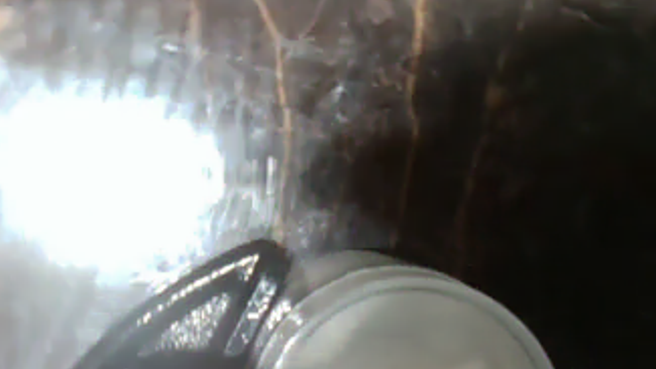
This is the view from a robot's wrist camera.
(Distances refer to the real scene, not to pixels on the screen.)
### How far does the spot at (364, 136) sit from the spot at (424, 265)?
Roughly 4.3cm in a straight line.

### What is the true 3D distance from the spot at (475, 277) to the spot at (45, 65)?
It comes to 14.2cm.

### Camera-to-spot at (253, 107) range?
About 27.0cm from the camera.

### How far back from the lens is the spot at (364, 136)?
About 27.4cm from the camera.

### From this vantage point, how far off is the spot at (424, 265)?
Somewhere near 27.7cm.

### I'd like the distance from the camera to the spot at (45, 65).
26.2cm from the camera.

